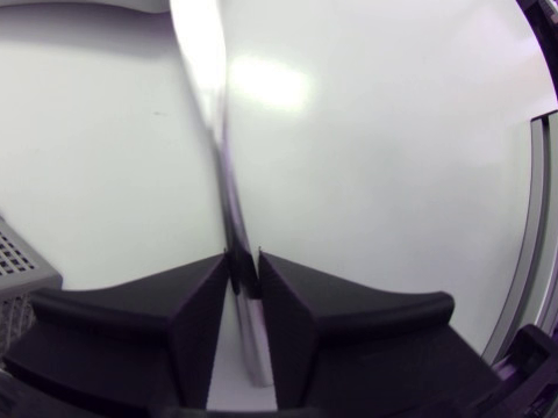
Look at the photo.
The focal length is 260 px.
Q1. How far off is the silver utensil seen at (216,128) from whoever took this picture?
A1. 0.110 metres

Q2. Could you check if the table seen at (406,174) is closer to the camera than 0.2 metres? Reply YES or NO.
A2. YES

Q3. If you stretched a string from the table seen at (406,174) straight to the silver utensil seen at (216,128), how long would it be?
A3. 0.097 metres

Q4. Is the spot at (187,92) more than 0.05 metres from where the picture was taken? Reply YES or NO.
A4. YES

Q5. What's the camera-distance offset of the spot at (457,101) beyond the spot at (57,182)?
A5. 0.029 metres

